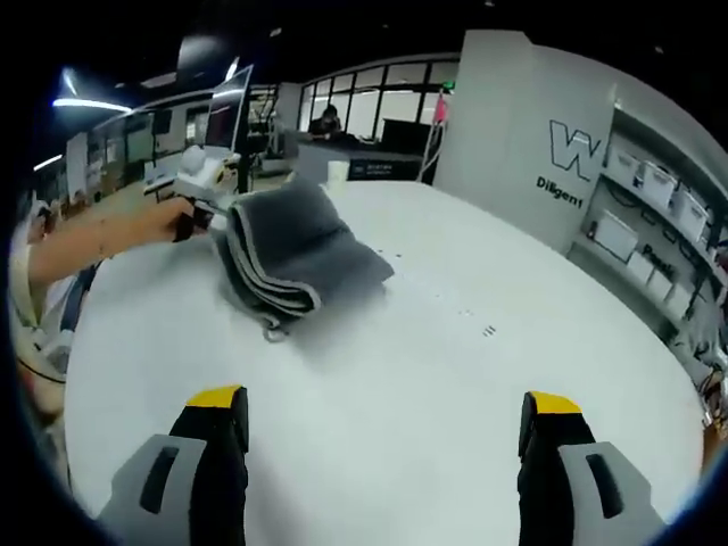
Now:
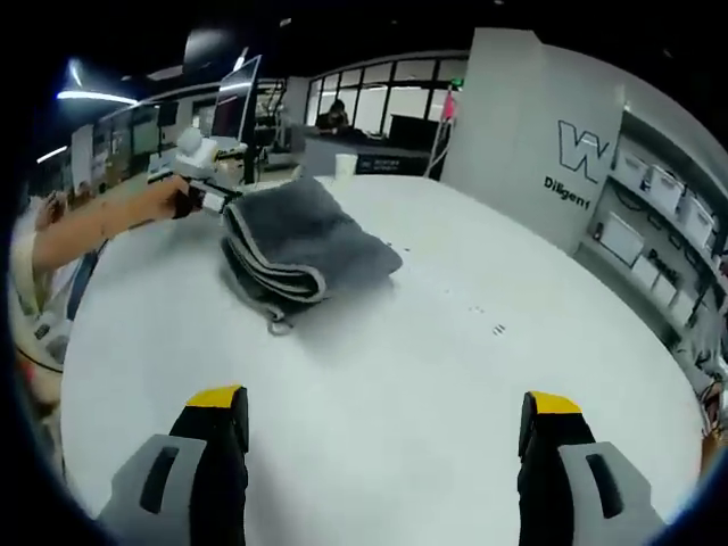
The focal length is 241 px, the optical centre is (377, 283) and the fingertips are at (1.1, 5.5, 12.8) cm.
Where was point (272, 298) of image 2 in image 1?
[268, 308]
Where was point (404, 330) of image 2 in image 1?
[396, 336]
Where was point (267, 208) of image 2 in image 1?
[263, 218]
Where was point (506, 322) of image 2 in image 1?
[497, 324]
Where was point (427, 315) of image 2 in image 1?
[418, 320]
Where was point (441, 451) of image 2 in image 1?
[434, 452]
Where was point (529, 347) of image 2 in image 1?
[521, 348]
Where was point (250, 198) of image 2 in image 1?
[246, 207]
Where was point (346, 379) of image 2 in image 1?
[340, 385]
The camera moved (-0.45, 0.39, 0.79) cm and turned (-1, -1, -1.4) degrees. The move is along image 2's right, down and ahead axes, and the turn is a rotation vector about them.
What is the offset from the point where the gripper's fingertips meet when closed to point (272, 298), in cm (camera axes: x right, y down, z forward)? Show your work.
Same point in image 1: (268, 308)
Lens distortion: small
With the camera's turn undone = (268, 308) rotated by (1, 1, 1.4) degrees = (273, 301)
Parallax in y = 301 − 298 = 3 px, too small to triangulate
Depth ≈ 25.7 cm
Right of the camera ≈ -12.1 cm
Down from the camera ≈ 1.7 cm
From the fingertips = (right, down, depth) − fingertips = (-12.1, 1.7, 25.7) − (1.1, 5.5, 12.8) = (-13.2, -3.8, 12.9) cm
Between the fingers? no
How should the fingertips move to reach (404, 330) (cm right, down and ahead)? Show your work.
Same point in image 1: (396, 336)
Lens distortion: small
With the camera's turn undone = (396, 336) rotated by (1, 1, 1.4) degrees = (399, 332)
Parallax in x = 399 − 404 = -5 px, too small to triangulate
Depth ≈ 26.3 cm
Right of the camera = (x − centre x) × depth / focal length = (404 − 377) × 26.3 / 241 = 2.9 cm
Down from the camera = (y − centre y) × depth / focal length = (330 − 283) × 26.3 / 241 = 5.1 cm
From the fingertips = (right, down, depth) − fingertips = (2.9, 5.1, 26.3) − (1.1, 5.5, 12.8) = (1.8, -0.4, 13.5) cm
Between the fingers? no
